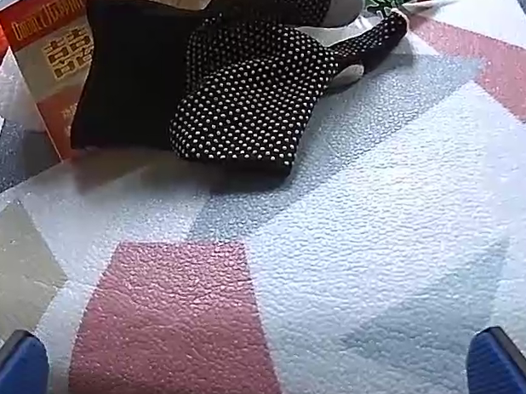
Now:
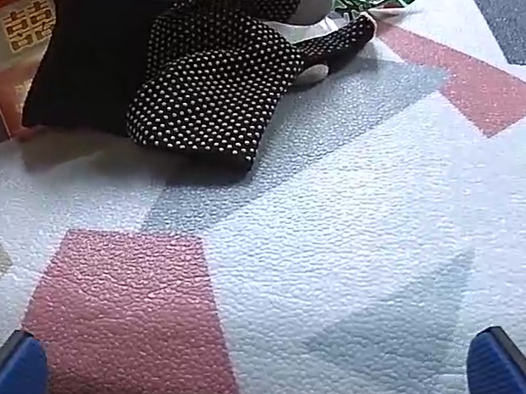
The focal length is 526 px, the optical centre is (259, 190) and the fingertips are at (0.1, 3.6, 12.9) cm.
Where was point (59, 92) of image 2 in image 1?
[103, 113]
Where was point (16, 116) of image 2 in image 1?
[65, 139]
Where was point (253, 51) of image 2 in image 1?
[287, 58]
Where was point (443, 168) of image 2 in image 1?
[479, 158]
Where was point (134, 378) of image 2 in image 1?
[182, 380]
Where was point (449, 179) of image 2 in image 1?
[485, 168]
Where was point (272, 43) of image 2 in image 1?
[305, 48]
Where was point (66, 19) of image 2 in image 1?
[102, 44]
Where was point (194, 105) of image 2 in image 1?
[232, 115]
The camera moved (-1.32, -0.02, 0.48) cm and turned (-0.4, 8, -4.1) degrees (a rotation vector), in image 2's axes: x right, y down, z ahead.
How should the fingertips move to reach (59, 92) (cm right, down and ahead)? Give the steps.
Match in image 1: (103, 113)
Lens distortion: too large to triangulate
Estimated depth ~ 22.2 cm
Right of the camera ~ -9.0 cm
Down from the camera ~ -4.4 cm
From the fingertips = (right, down, depth) - fingertips = (-9.0, -4.4, 22.2) - (0.1, 3.6, 12.9) = (-9.1, -8.0, 9.3) cm
Between the fingers? no
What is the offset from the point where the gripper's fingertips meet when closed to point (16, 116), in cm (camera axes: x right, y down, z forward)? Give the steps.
Match in image 1: (65, 139)
Lens distortion: too large to triangulate
Estimated depth ~ 22.6 cm
Right of the camera ~ -11.4 cm
Down from the camera ~ -3.5 cm
From the fingertips = (right, down, depth) - fingertips = (-11.4, -3.5, 22.6) - (0.1, 3.6, 12.9) = (-11.5, -7.1, 9.7) cm
Between the fingers? no
